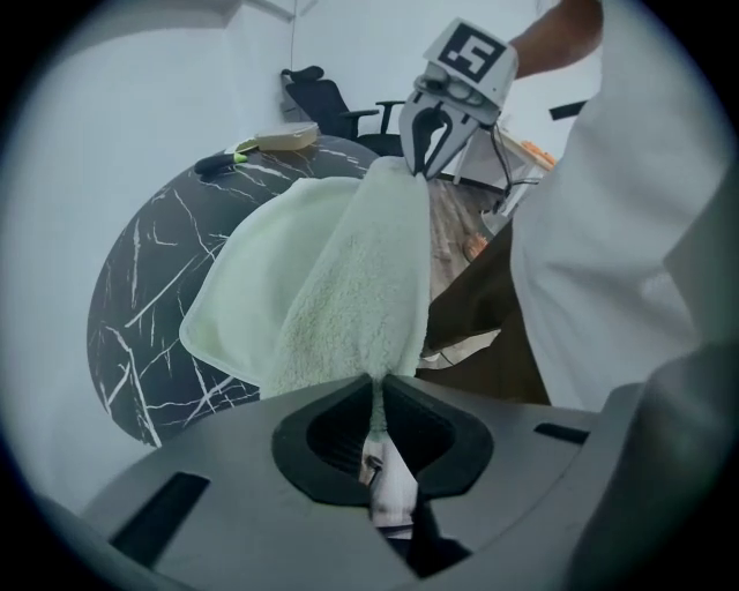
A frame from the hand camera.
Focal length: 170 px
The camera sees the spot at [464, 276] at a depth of 13 in.
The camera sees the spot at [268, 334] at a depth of 6 in.
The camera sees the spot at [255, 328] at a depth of 6 in.
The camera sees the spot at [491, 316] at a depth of 10 in.
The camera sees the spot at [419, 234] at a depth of 6 in.
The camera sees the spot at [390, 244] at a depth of 6 in.
